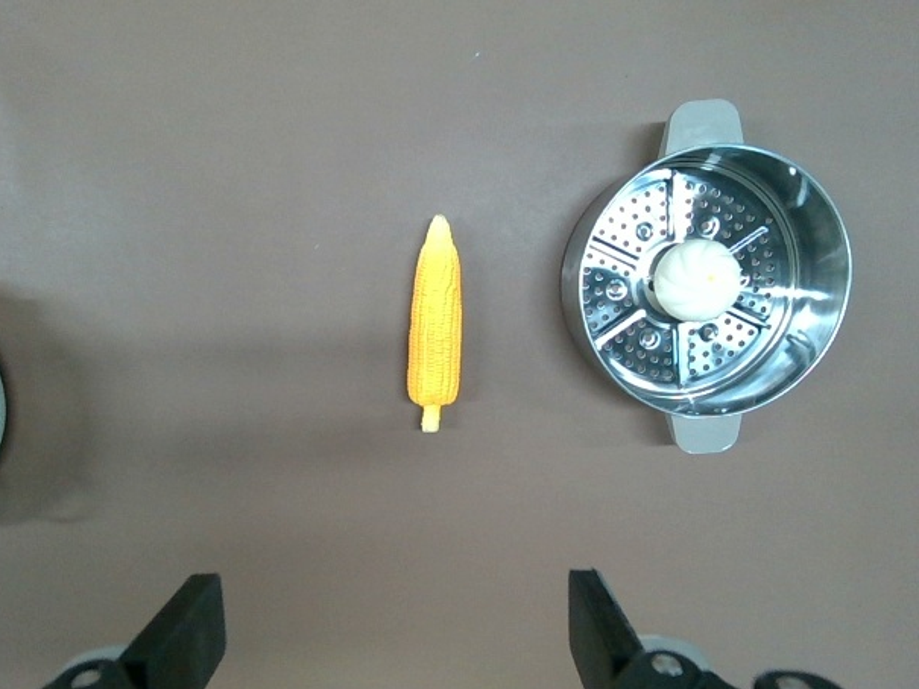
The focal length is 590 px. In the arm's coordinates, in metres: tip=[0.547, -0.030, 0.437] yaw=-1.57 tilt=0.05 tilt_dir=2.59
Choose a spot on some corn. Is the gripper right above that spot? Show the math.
Corn: at (436, 325)
Spot straight below the gripper: (431, 364)
Error right in the picture ≈ 0.005 m
Error up in the picture ≈ 0.036 m
Picture right, in the arm's axes = (cos(yaw), sin(yaw)) = (cos(-1.57), sin(-1.57)) = (0.001, -1.000)
Picture up, in the arm's axes = (-sin(yaw), cos(yaw)) = (1.000, 0.001)
Move = error right · picture right + error up · picture up = 0.005 · (0.001, -1.000) + 0.036 · (1.000, 0.001) = (0.036, -0.005) m
New position = tip + move = (0.547, -0.030) + (0.036, -0.005) = (0.583, -0.035) m
Distance to move = √(0.036² + (-0.005)²) = 0.036 m
Lined up (within 0.02 m)? 0.036 ≥ 0.02, so no
